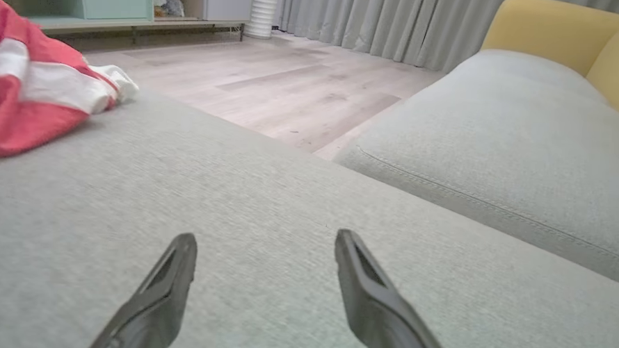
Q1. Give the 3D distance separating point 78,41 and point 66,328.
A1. 258.9 centimetres

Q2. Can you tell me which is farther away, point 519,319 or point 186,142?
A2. point 186,142

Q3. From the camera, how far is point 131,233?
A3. 18.1 centimetres

